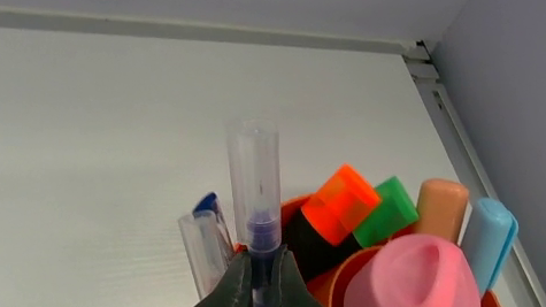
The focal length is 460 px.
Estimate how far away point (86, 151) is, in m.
0.320
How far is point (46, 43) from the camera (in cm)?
36.3
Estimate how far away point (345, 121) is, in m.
0.406
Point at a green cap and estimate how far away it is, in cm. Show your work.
Location: (395, 213)
Edges: (360, 224), (409, 195)
Size in the image = sqrt((409 - 360)^2 + (224 - 195)^2) = 57 px
Real size: about 2.8 cm
Distance from the camera = focal length * real size / size in the image = 460 * 2.8 / 57 = 22.6 cm
